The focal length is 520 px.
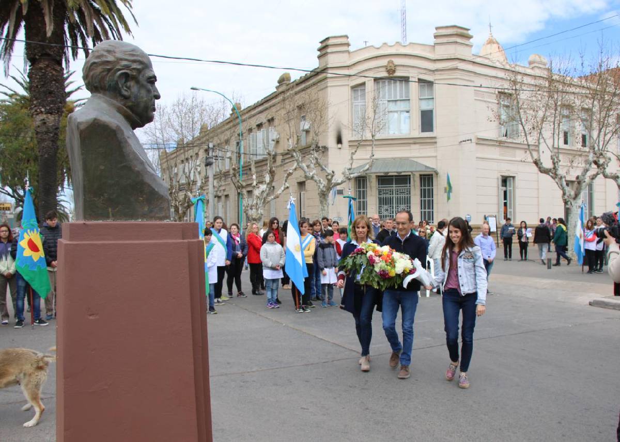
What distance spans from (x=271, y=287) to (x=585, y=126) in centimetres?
1611

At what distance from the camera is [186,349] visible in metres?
3.07

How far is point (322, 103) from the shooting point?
1083 inches

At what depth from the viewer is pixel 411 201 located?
26.8 metres

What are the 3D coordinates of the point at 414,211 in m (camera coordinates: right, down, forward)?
(5.33, -0.50, 26.70)

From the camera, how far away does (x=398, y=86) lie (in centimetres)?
2700

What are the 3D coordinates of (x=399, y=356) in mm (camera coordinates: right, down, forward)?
(1103, 1672, 6414)

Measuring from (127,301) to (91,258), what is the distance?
1.05 ft

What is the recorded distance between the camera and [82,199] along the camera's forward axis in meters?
3.29

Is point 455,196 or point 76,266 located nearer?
point 76,266

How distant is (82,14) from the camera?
1456cm

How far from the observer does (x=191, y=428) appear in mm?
3061

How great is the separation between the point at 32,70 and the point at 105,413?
13568mm

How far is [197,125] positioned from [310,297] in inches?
895

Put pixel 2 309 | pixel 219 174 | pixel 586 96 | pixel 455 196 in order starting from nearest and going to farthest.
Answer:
pixel 2 309 → pixel 586 96 → pixel 455 196 → pixel 219 174

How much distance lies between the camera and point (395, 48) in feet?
88.1

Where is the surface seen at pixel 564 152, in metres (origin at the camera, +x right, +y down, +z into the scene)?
(15.15, -4.05, 30.98)

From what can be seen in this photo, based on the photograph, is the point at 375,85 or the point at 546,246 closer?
the point at 546,246

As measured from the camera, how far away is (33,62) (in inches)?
545

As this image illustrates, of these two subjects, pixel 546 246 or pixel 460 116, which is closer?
pixel 546 246

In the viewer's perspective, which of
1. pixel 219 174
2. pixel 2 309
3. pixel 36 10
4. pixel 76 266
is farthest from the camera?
pixel 219 174

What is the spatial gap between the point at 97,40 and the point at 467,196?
18.6 metres

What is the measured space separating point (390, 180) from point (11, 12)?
18419mm
